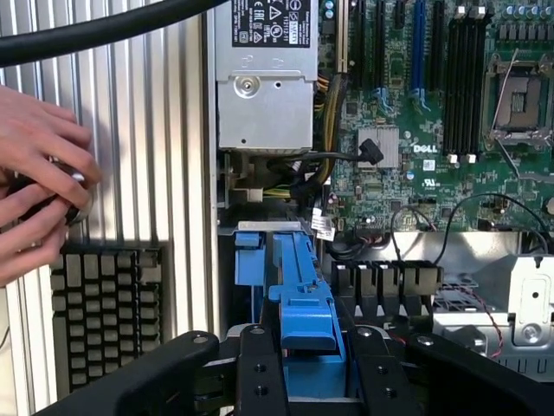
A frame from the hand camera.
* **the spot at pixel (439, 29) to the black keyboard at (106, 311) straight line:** 48 cm.
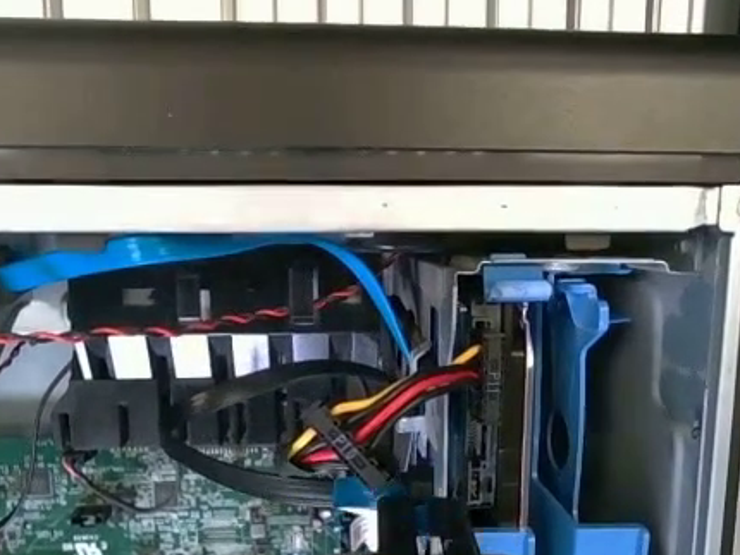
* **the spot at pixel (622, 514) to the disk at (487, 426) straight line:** 8 cm.
